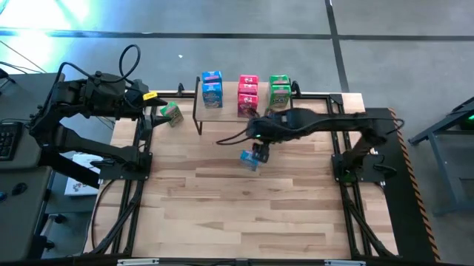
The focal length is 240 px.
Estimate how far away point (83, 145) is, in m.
0.77
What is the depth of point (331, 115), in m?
0.63
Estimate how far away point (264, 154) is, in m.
0.77
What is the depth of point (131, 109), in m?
0.61
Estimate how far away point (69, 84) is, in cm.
54.1
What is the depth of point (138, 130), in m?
0.62
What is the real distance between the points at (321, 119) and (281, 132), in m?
0.11
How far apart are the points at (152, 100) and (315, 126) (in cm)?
46.7
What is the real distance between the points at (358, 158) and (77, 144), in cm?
95.9
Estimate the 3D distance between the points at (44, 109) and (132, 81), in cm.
23.2
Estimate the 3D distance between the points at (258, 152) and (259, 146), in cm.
3.4
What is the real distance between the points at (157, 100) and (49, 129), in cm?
29.1
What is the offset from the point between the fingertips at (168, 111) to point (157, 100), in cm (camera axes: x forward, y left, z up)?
-1.3, 2.9, 3.0
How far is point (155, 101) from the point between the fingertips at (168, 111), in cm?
4.5
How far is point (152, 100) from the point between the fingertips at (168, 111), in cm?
5.5
